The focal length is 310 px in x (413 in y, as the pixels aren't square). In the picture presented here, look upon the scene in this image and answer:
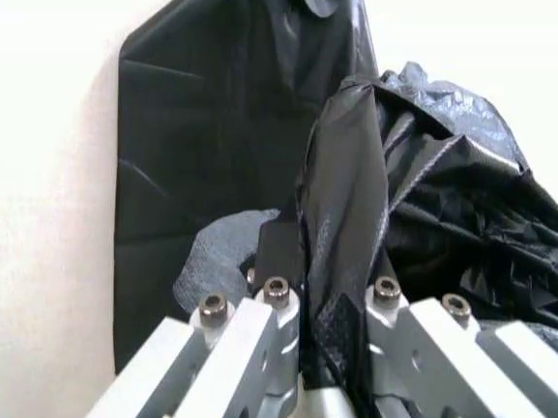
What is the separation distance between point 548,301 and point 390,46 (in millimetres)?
272

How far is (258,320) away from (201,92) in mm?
227

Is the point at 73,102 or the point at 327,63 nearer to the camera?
the point at 73,102

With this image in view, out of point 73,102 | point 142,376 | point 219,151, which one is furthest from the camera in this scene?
point 219,151

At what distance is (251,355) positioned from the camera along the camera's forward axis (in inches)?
2.80

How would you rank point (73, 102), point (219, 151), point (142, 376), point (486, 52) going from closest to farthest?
1. point (142, 376)
2. point (73, 102)
3. point (219, 151)
4. point (486, 52)

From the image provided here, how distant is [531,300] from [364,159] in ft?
0.479

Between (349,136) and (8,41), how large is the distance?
0.788 ft

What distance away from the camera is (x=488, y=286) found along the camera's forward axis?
19.1cm

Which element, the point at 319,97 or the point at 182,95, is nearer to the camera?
the point at 182,95

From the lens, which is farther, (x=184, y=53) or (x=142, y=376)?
(x=184, y=53)

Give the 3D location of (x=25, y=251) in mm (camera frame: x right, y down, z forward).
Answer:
(-215, 27, 272)

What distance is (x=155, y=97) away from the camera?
0.850ft

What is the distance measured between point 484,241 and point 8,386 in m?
0.420

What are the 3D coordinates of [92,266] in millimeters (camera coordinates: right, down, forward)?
(-178, 42, 305)

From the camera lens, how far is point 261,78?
0.976ft

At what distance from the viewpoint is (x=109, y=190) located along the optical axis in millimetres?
286

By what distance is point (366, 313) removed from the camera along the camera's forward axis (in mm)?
90

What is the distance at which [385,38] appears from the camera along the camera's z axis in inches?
14.59

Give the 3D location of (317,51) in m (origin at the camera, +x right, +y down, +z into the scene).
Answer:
(0.039, -0.117, 0.314)

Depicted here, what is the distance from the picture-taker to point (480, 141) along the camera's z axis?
0.170 m

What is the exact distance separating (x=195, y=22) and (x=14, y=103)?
0.454ft

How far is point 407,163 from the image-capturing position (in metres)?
0.152
